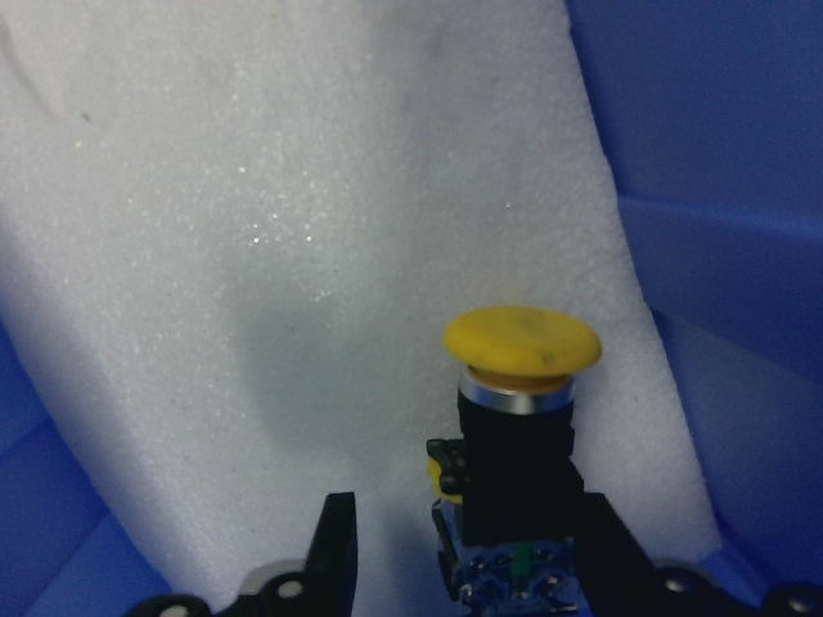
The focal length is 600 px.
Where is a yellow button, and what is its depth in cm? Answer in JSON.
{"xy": [521, 341], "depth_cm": 14.1}
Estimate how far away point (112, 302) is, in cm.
16.0
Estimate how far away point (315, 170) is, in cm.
15.6
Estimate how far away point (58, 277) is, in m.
0.159
